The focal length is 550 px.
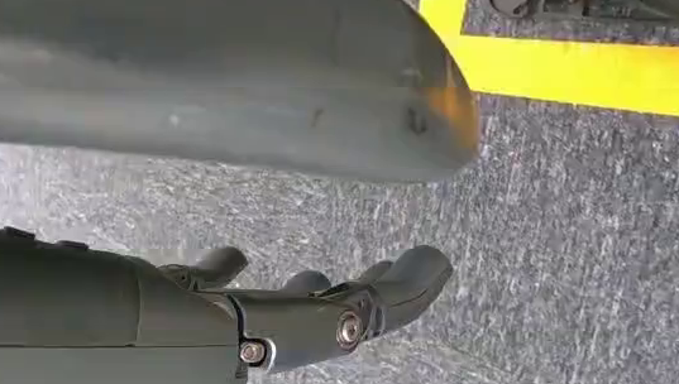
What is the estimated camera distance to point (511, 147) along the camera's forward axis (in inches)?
23.05

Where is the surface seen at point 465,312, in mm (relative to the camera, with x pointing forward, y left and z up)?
(620, -140, -136)

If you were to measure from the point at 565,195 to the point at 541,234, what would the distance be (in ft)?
0.150

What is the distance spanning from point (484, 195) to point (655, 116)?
0.563 feet

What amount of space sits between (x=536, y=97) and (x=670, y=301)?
22.6cm

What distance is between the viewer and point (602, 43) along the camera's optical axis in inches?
21.15

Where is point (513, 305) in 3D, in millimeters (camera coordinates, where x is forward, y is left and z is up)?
(587, -182, -120)

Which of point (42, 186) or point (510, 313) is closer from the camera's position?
point (510, 313)

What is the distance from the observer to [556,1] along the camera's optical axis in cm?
54.9

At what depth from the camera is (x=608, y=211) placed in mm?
532

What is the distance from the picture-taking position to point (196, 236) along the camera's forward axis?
921mm

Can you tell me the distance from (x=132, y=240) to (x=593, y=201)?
0.832m

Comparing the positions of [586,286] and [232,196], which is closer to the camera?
[586,286]

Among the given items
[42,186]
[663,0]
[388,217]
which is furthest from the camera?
[42,186]

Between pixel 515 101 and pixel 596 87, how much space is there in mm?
76

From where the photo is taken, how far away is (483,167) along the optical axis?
23.75 inches

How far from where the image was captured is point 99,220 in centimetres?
113.2

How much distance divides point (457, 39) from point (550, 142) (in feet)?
0.524

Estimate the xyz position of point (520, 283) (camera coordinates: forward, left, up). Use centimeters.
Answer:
(58.2, -18.7, -9.6)

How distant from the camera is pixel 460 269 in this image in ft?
2.036

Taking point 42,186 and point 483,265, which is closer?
point 483,265

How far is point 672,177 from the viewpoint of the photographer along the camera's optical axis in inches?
19.73

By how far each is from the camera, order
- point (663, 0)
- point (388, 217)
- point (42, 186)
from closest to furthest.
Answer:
1. point (663, 0)
2. point (388, 217)
3. point (42, 186)
